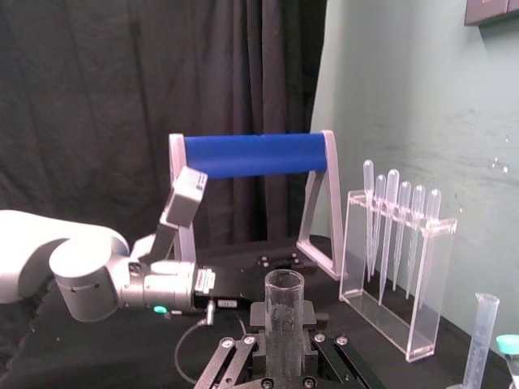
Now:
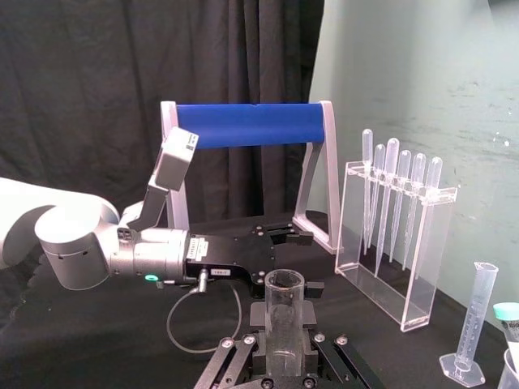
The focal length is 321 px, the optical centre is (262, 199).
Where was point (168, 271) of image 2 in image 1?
[176, 303]
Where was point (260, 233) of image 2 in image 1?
[266, 264]
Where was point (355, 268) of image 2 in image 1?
[359, 295]
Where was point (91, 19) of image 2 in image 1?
[102, 51]
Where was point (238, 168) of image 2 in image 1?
[242, 192]
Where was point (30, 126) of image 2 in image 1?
[40, 152]
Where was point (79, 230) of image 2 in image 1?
[91, 264]
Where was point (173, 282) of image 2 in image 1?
[180, 312]
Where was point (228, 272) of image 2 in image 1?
[234, 304]
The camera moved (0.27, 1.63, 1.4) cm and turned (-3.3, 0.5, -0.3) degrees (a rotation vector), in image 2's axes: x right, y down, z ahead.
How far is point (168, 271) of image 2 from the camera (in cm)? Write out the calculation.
Match in image 1: (176, 303)
Lens distortion: small
Corrected for the turn = (176, 303) rotated by (3.3, -0.5, 0.3) degrees = (174, 283)
Disparity in y = 283 − 271 = 12 px
Pixels from centre = 283 − 199 = 84 px
Depth = (focal length × move down − pixels from centre × move ahead) ÷ disparity = (321 × 1.63 − 84 × 1.4) ÷ 12 = (523.23 − 117.6) ÷ 12 = 405.63 ÷ 12 = 33.8 cm
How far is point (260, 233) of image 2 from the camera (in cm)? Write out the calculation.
Match in image 1: (266, 264)
Lens distortion: small
Corrected for the turn = (266, 264) rotated by (3.3, -0.5, 0.3) degrees = (263, 245)
Disparity in y = 245 − 233 = 12 px
Pixels from centre = 245 − 199 = 46 px
Depth = (focal length × move down − pixels from centre × move ahead) ÷ disparity = (321 × 1.63 − 46 × 1.4) ÷ 12 = (523.23 − 64.4) ÷ 12 = 458.83 ÷ 12 = 38.2 cm
